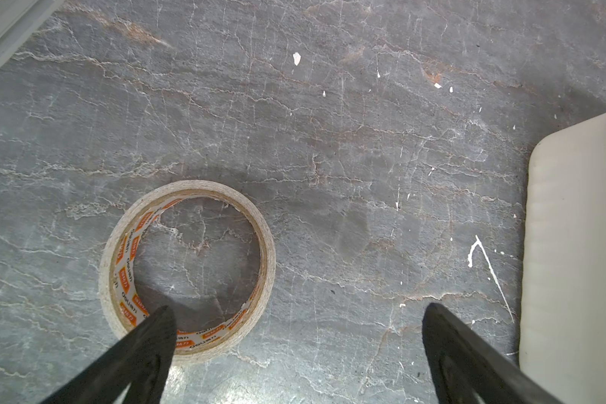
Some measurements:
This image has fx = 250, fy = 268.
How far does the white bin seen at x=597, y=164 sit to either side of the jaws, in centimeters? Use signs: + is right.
20.6
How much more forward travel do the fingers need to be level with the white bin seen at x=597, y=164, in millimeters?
100
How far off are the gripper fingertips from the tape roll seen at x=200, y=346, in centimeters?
7.4
